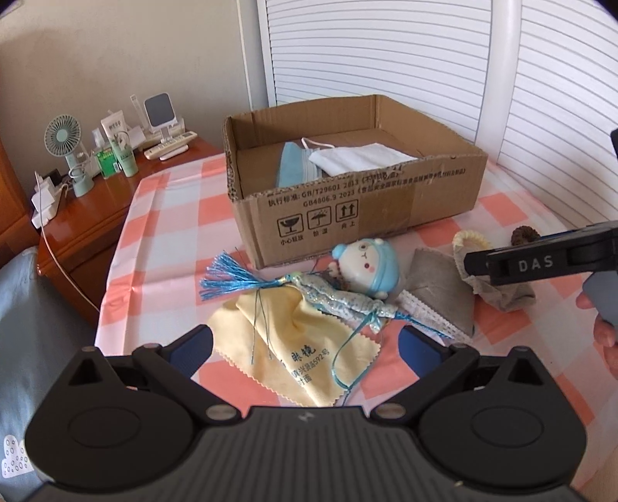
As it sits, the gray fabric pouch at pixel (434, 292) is 2 cm tall.
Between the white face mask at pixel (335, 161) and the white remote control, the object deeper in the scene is the white remote control.
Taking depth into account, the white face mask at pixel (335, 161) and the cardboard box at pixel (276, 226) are 14 cm apart.
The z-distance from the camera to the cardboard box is 23 cm.
